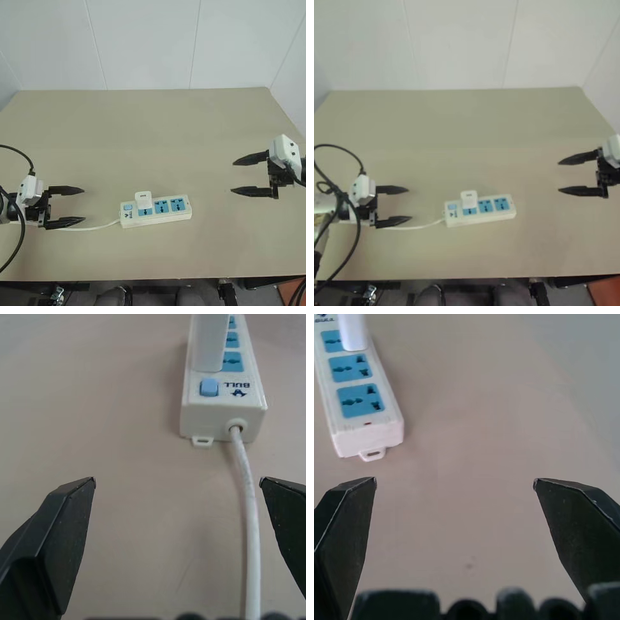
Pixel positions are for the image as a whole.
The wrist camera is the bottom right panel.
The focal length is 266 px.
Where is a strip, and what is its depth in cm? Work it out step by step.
Pixel: (354, 393)
Edges: (320, 390), (384, 372)
Size in pixels = √((384 - 320)² + (390 - 372)²) = 66 px
Real size ≈ 5.8 cm
Distance from the camera = focal length · real size / size in pixels = 266 · 5.8 / 66 = 23.4 cm
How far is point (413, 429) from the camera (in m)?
0.263
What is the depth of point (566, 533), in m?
0.083
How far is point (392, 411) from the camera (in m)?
0.221
